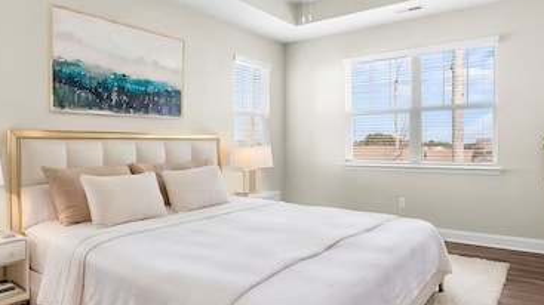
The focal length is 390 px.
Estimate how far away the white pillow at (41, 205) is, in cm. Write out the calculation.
Edges: (24, 187), (24, 231)
Physical size ≈ 33.5 cm
Size in the image = 231 - 187 = 44 px
Distance from the camera = focal length * physical size / size in the image = 390 * 33.5 / 44 = 296.9 cm
